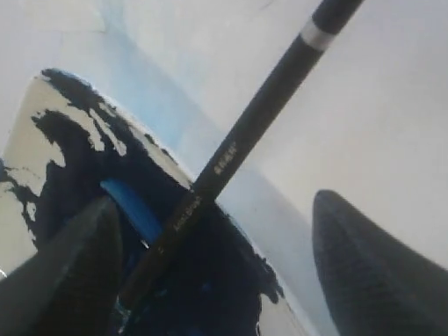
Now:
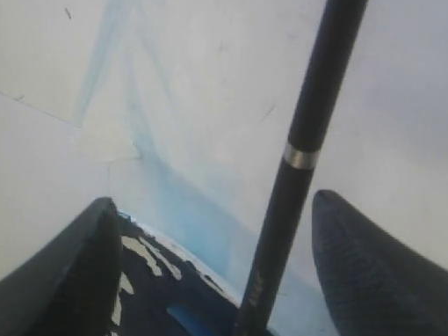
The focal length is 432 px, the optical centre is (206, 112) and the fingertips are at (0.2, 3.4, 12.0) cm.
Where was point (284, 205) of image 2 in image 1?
[283, 82]
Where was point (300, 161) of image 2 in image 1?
[315, 40]
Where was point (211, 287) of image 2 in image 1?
[158, 165]
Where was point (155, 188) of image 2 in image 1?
[114, 65]
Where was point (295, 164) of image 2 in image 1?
[309, 43]
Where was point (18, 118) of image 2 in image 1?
out of view
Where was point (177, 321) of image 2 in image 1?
[111, 195]
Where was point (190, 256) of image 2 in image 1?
[149, 130]
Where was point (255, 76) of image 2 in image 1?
out of view
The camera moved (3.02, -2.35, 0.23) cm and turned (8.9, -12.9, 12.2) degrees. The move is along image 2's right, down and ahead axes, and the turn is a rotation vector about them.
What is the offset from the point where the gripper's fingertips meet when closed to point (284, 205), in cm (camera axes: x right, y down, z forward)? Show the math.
Same point in image 1: (283, 82)
Lens distortion: small
Corrected for the turn = (283, 82) rotated by (-8.9, 12.9, -12.2) degrees = (387, 122)
Disparity in x = 387 - 284 = 103 px
Pixels from centre = 387 - 206 = 181 px
Depth = (focal length × move right - pixels from centre × move ahead) / disparity = (432 × 3.02 - 181 × 0.23) / 103 = (1304.64 - 41.63) / 103 = 1263.01 / 103 = 12.3 cm
Right of the camera = (x - centre x) × depth / focal length = (284 - 206) × 12.3 / 432 = 2.2 cm
Down from the camera = (y - centre y) × depth / focal length = (205 - 112) × 12.3 / 432 = 2.6 cm
From the fingertips = (right, down, depth) - fingertips = (2.2, 2.6, 12.3) - (0.2, 3.4, 12.0) = (2.0, -0.8, 0.3) cm
If I closed now, would that point be between the fingertips? maybe
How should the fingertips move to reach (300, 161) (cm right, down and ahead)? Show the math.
Same point in image 1: (315, 40)
Lens distortion: small
Corrected for the turn = (315, 40) rotated by (-8.9, 12.9, -12.2) degrees = (411, 71)
Disparity in x = 411 - 300 = 111 px
Pixels from centre = 411 - 206 = 205 px
Depth = (focal length × move right - pixels from centre × move ahead) / disparity = (432 × 3.02 - 205 × 0.23) / 111 = (1304.64 - 47.15) / 111 = 1257.49 / 111 = 11.3 cm
Right of the camera = (x - centre x) × depth / focal length = (300 - 206) × 11.3 / 432 = 2.5 cm
Down from the camera = (y - centre y) × depth / focal length = (161 - 112) × 11.3 / 432 = 1.3 cm
From the fingertips = (right, down, depth) - fingertips = (2.5, 1.3, 11.3) - (0.2, 3.4, 12.0) = (2.3, -2.1, -0.7) cm
If I closed now, would that point be between the fingertips? no
